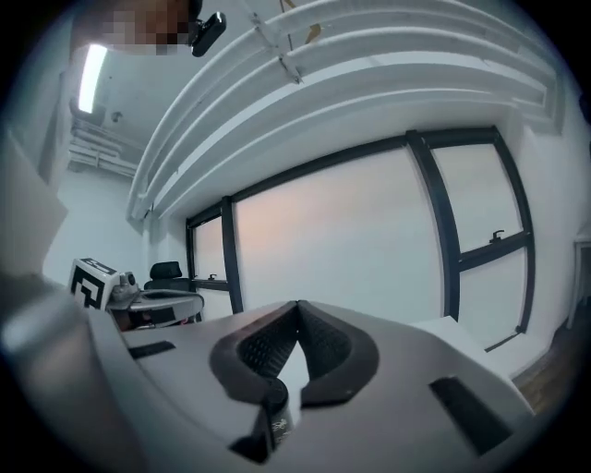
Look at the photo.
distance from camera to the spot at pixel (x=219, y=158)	105.5 centimeters
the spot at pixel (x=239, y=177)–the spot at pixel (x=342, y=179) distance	85.0 centimeters
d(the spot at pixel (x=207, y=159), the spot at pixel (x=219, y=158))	12.2 centimeters
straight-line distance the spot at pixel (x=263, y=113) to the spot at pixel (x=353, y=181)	78.8 centimeters
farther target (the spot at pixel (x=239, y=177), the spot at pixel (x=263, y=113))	the spot at pixel (x=239, y=177)
